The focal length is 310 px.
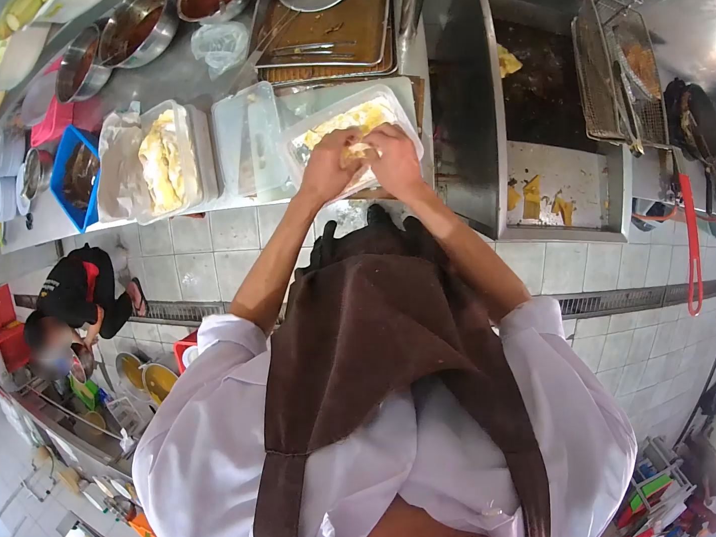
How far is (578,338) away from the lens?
153.0 centimetres

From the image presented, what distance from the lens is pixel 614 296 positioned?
1458mm

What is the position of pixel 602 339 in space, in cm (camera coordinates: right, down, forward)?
(157.0, 45.8, 148.2)

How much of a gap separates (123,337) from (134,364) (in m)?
0.363

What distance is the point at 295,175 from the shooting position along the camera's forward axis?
60.5 cm

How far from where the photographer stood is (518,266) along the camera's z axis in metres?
1.494

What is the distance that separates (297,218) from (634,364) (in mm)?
2455

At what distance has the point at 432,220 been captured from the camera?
1.513 ft

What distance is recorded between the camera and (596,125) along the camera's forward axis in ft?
1.427

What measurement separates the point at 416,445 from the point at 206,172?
2.148ft

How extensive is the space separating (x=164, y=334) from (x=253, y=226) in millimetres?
1176

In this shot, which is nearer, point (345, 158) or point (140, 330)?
point (345, 158)

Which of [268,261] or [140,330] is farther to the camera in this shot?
[140,330]

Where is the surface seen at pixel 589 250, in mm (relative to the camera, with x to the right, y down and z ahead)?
(1336, -106, 1416)

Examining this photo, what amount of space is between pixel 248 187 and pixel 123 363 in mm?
2236

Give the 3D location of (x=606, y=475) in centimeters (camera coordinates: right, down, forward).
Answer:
(18.0, 15.2, 13.0)

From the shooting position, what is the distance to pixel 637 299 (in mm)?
1510

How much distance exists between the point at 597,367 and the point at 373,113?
204.8 cm

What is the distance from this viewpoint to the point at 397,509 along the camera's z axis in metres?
0.136

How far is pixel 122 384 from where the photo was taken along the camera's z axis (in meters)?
1.799
